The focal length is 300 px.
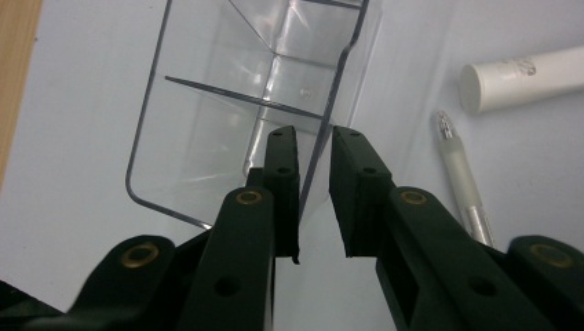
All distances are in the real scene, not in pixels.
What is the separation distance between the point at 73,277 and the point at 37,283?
0.131 feet

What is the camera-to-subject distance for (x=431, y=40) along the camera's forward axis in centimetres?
17.4

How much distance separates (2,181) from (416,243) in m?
0.357

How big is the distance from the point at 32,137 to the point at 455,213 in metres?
0.329

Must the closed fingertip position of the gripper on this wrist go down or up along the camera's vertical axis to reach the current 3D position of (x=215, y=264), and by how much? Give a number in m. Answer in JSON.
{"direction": "down", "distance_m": 0.017}

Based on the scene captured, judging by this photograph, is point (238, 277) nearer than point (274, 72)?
Yes

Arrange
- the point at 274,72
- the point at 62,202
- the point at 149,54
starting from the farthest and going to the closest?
the point at 62,202 → the point at 149,54 → the point at 274,72

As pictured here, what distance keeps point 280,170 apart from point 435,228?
43 millimetres

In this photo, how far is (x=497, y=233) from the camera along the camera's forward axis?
0.556ft

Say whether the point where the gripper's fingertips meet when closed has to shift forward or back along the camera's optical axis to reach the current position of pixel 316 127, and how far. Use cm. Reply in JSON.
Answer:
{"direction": "forward", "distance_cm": 8.0}

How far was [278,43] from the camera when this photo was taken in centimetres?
19.6

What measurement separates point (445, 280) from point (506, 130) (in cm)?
15.4

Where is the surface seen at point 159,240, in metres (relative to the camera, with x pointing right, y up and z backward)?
(-0.029, -0.016, -0.064)

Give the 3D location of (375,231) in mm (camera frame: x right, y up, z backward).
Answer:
(24, -19, -86)

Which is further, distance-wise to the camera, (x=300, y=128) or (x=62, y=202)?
(x=62, y=202)

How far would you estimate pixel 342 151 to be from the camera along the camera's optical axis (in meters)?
0.100

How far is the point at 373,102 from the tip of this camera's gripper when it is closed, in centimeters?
9.2

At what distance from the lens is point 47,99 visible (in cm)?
24.5

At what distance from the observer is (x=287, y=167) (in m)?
0.088

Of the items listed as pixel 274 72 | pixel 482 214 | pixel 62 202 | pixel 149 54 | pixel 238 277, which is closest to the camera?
pixel 238 277

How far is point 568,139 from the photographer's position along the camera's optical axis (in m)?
0.160

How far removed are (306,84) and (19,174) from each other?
0.259 meters

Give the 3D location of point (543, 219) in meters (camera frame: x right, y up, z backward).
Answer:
(0.139, -0.030, -0.164)

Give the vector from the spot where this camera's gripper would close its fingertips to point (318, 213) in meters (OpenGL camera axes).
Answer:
(0.007, -0.029, -0.082)

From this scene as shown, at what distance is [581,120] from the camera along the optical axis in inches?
6.22

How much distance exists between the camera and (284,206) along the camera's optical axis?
0.276ft

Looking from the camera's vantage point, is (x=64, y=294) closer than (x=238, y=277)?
No
